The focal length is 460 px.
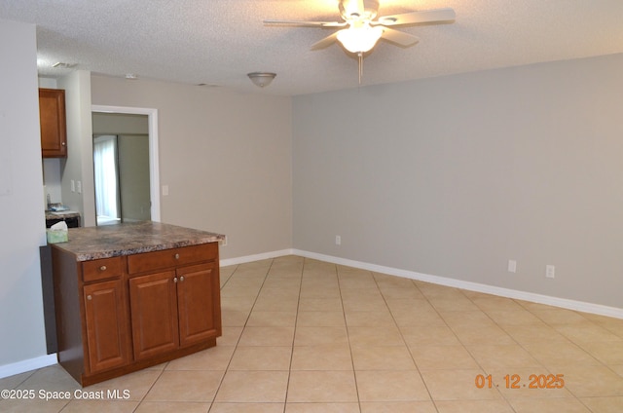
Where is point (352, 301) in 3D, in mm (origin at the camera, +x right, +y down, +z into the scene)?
(408, 935, 4551)

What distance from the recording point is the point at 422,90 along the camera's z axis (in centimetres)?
511

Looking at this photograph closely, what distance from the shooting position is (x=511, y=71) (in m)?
4.45

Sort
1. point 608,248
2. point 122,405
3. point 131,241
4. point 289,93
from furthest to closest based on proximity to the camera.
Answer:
1. point 289,93
2. point 608,248
3. point 131,241
4. point 122,405

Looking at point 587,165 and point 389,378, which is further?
point 587,165

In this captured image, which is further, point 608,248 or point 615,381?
point 608,248

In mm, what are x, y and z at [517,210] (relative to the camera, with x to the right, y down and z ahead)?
(2011, 43, 4512)

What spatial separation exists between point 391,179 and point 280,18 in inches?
117

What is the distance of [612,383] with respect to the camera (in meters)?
2.89

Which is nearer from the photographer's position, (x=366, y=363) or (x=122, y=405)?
(x=122, y=405)

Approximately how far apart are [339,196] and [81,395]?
13.0 feet

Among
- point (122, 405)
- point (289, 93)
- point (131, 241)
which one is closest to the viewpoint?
point (122, 405)

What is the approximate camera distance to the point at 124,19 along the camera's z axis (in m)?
2.90

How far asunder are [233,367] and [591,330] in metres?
2.87

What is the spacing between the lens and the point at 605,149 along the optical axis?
3990mm

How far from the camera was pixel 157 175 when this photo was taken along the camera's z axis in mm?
5305

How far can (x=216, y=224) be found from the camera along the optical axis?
5883mm

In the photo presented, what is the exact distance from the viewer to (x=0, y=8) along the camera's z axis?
2.68 m

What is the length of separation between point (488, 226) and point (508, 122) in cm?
106

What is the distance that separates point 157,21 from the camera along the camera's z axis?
293 cm

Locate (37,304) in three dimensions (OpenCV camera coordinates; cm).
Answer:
(-184, 66, 311)

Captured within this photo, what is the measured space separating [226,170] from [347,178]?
1.56 metres

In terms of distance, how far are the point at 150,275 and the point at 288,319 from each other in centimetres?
145
